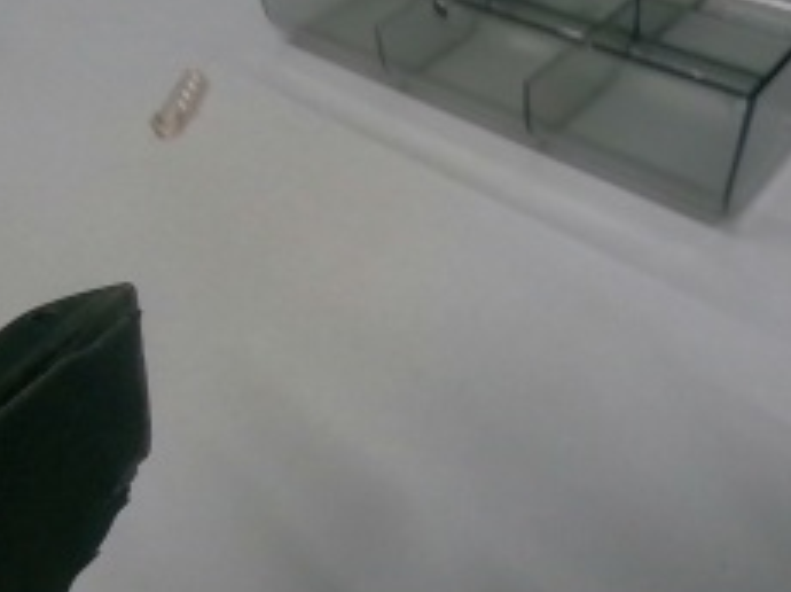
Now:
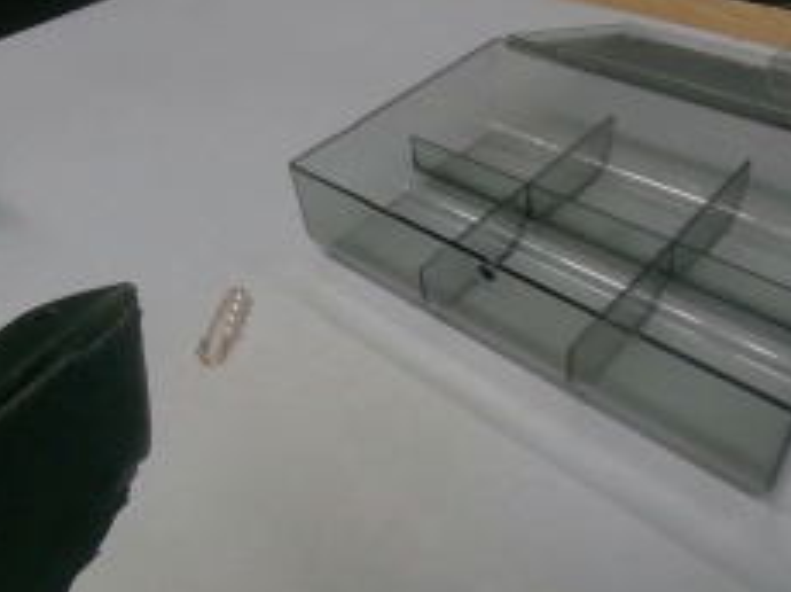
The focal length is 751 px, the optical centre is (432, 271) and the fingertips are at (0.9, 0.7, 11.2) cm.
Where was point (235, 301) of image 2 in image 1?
[190, 80]
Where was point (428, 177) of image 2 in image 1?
out of view
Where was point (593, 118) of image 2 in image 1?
out of view
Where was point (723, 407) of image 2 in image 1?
[686, 148]
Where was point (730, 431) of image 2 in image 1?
[691, 169]
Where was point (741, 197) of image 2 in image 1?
out of view
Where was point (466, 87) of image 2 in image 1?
out of view
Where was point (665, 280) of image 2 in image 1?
[634, 41]
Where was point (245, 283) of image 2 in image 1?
[202, 67]
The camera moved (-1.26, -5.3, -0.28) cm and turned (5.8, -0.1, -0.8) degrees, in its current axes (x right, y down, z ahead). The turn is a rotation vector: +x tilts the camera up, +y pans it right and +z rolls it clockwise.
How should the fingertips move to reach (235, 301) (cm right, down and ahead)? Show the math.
Match in image 1: (190, 80)
Lens distortion: small
Corrected for the turn = (190, 80) rotated by (-5.8, 0.1, 0.8) degrees = (198, 156)
Parallax in y = 156 - 301 = -145 px
Pixels from centre = 156 - 271 = -115 px
Depth = (focal length * move down - pixels from centre * move ahead) / parallax = (751 * (-5.3) - (-115) * (-0.28)) / (-145) = (-3980.3 - 32.2) / (-145) = -4012.5 / (-145) = 27.7 cm
Right of the camera = (x - centre x) * depth / focal length = (235 - 432) * 27.7 / 751 = -7.3 cm
Down from the camera = (y - centre y) * depth / focal length = (301 - 271) * 27.7 / 751 = 1.1 cm
From the fingertips = (right, down, depth) - fingertips = (-7.3, 1.1, 27.7) - (0.9, 0.7, 11.2) = (-8.2, 0.4, 16.5) cm
Would closing now pinch that exact spot? no
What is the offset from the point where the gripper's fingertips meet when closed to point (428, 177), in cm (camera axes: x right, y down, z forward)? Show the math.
Match in image 1: out of view, so can't triangulate
Depth ~ 32.2 cm
Right of the camera = (x - centre x) * depth / focal length = (428 - 432) * 32.2 / 751 = -0.2 cm
Down from the camera = (y - centre y) * depth / focal length = (177 - 271) * 32.2 / 751 = -4.0 cm
From the fingertips = (right, down, depth) - fingertips = (-0.2, -4.0, 32.2) - (0.9, 0.7, 11.2) = (-1.1, -4.7, 21.0) cm
Would closing now pinch that exact spot? no
